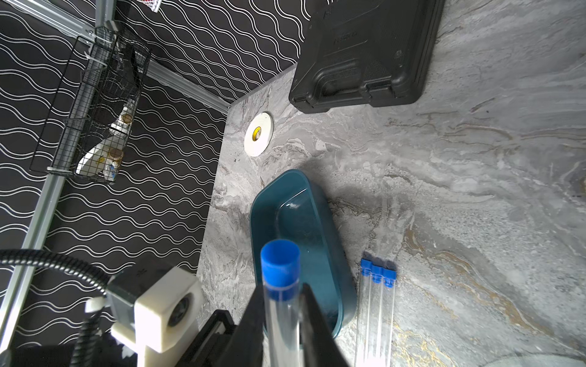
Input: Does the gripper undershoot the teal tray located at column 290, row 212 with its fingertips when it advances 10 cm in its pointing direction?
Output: Yes
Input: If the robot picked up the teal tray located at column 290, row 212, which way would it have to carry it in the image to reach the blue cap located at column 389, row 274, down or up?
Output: Down
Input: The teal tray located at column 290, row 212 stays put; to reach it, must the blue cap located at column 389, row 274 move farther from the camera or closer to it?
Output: Farther
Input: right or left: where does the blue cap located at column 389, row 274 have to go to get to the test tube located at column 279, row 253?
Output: Left
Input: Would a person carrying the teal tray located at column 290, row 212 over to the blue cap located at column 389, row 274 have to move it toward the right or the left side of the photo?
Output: Right
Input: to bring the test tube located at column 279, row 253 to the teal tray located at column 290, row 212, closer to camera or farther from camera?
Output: Farther
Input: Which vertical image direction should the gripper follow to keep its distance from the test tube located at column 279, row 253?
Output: Down
